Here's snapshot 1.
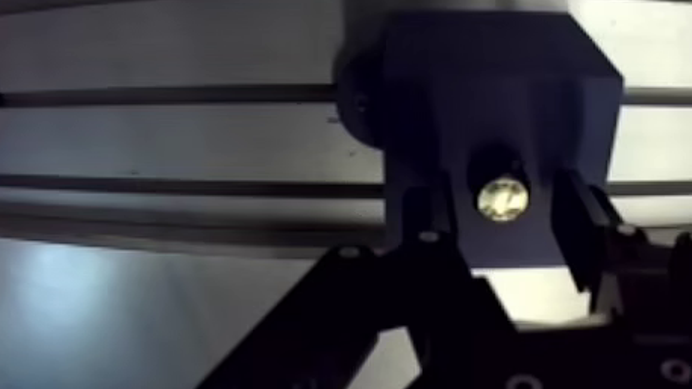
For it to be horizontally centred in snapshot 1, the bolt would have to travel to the left.
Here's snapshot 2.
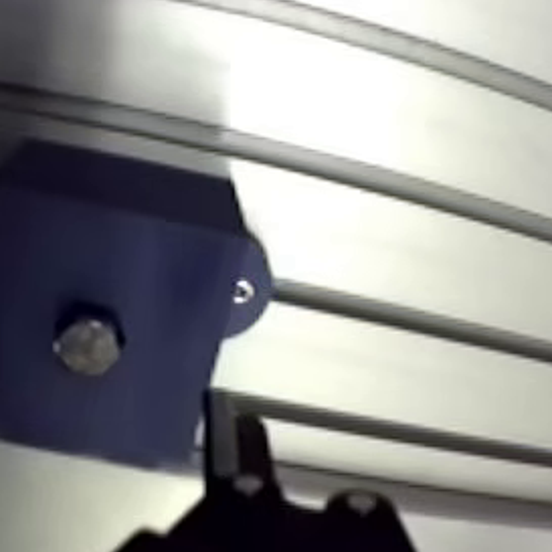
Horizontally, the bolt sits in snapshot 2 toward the left.
